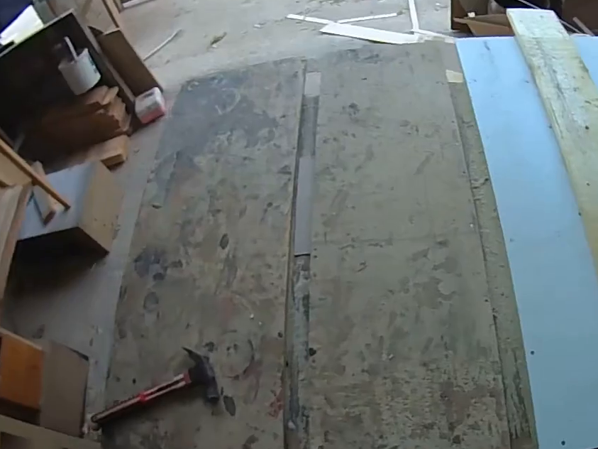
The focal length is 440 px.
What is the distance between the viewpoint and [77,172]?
2.018 meters

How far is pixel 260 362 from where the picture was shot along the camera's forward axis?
68.0cm

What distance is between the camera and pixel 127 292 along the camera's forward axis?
0.814 meters

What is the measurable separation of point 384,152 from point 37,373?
1.485 meters

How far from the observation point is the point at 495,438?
522 millimetres

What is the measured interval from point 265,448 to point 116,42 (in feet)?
7.265

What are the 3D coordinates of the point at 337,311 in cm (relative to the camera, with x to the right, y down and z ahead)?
(6.0, 13.7, 69.2)

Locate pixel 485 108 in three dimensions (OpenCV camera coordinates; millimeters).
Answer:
(377, -246, 833)

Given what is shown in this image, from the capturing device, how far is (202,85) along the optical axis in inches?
43.51

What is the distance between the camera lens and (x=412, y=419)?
0.567 m

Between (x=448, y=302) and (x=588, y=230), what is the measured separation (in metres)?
0.278

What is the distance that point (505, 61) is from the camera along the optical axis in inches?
35.40

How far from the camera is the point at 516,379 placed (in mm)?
560

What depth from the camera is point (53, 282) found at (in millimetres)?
2033

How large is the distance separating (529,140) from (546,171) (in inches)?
3.16

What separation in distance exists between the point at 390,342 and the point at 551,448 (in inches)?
11.51

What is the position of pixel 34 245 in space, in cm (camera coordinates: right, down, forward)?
(-138.6, 9.0, 199.5)

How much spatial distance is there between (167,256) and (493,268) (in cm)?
59.5
